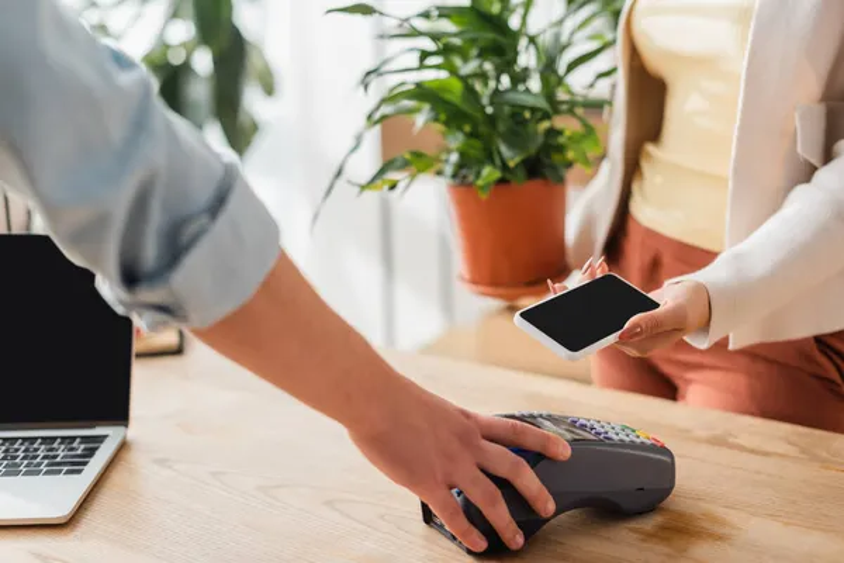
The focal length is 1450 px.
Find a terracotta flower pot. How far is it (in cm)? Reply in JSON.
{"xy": [511, 238], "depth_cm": 184.0}
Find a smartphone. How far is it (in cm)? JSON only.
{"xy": [584, 315], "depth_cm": 126.3}
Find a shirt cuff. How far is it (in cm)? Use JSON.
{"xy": [208, 268], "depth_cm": 89.6}
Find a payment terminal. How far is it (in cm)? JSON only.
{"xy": [580, 477], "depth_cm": 114.5}
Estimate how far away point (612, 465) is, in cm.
115.9
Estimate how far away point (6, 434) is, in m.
1.338
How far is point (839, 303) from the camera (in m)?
1.495
